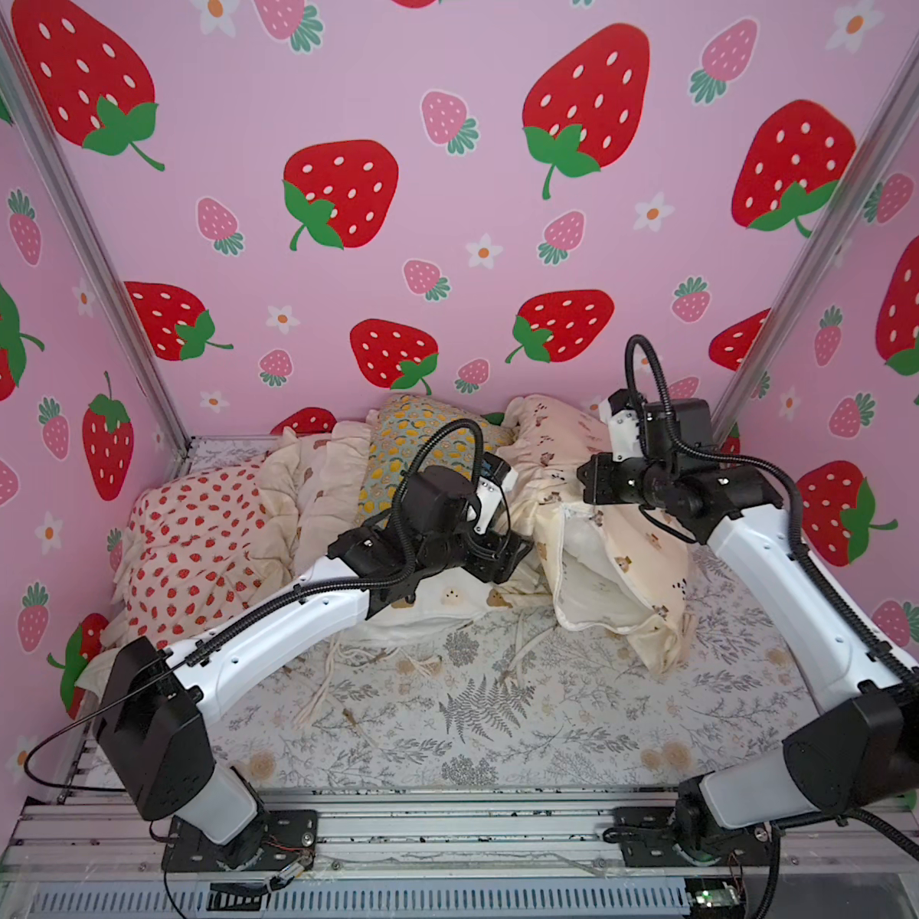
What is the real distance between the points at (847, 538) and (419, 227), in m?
0.852
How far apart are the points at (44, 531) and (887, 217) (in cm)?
132.7
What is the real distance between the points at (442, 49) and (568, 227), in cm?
32.4
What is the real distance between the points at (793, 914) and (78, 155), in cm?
142.1
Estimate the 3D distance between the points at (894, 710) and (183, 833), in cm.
81.0
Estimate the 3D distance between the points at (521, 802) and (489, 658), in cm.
21.4
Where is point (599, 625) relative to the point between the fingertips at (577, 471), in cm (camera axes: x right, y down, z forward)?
3.6, 22.8, 1.5
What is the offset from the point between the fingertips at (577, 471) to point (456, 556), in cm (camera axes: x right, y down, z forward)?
-18.9, 10.5, -17.0
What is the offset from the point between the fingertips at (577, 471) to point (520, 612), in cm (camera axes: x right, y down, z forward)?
-5.6, 23.8, 15.3
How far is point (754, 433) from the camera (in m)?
1.155
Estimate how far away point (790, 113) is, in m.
0.785
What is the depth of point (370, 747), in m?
0.833
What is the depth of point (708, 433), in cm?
60.0
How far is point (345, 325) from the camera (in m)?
1.067
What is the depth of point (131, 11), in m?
0.712
